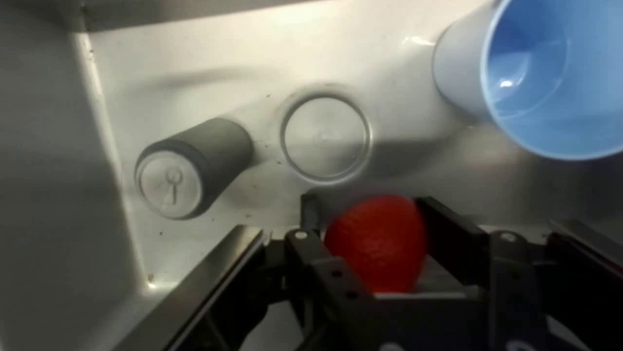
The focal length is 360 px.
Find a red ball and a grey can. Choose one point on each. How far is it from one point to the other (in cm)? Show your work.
Red ball: pixel (384, 243), depth ≈ 13.9 cm
Grey can: pixel (195, 165), depth ≈ 11.7 cm
Difference in the image plane ≈ 7.3 cm
Depth difference = 13.9 - 11.7 = 2.2 cm
Total distance = sqrt(difference in the image plane^2 + depth difference^2) = sqrt(7.3^2 + 2.2^2) = 7.6 cm
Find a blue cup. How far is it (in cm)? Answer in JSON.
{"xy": [540, 78], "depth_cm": 13.5}
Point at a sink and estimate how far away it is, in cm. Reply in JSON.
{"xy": [39, 146], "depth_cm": 14.4}
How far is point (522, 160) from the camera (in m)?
0.159
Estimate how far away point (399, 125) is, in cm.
16.2
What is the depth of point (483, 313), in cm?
8.1
